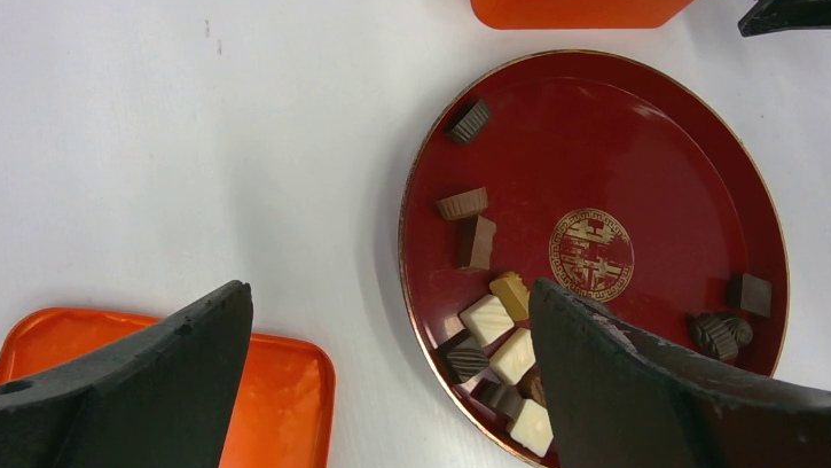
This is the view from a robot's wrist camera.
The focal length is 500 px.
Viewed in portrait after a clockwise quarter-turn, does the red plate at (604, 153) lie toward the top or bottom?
bottom

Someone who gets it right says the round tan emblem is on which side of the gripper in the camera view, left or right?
right

